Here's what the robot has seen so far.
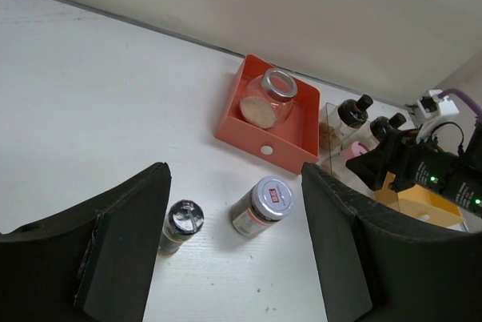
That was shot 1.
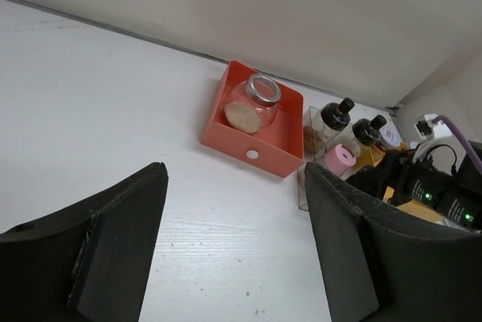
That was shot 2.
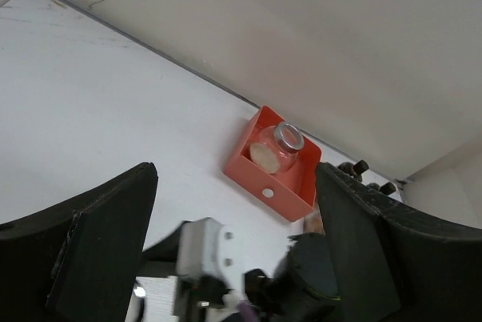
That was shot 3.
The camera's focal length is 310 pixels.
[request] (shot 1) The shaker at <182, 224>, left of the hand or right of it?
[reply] Left
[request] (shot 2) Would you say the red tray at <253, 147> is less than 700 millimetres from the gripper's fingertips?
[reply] Yes
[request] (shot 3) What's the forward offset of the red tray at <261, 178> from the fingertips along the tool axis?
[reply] 226 millimetres
